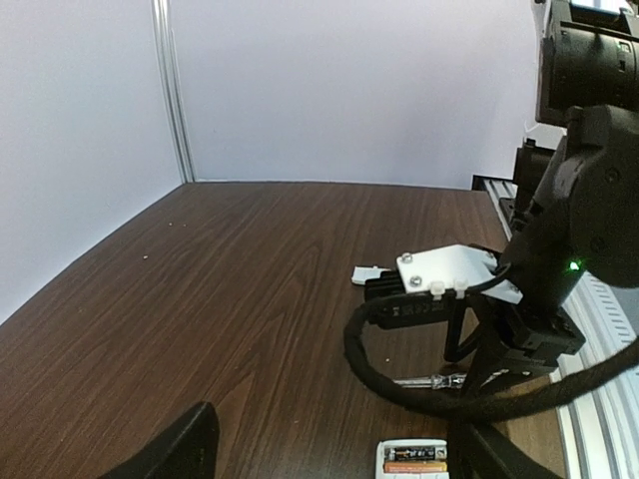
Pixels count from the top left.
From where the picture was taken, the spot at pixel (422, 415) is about 9.3 inches away.
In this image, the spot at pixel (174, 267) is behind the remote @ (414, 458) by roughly 10.0 inches.
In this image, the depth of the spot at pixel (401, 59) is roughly 22.8 inches.
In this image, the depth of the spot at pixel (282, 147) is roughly 29.4 inches.
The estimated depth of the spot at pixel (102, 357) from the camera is 11.7 inches.
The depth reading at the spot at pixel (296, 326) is 13.2 inches.
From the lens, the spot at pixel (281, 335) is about 12.8 inches away.
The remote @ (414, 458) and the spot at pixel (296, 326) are 7.1 inches apart.
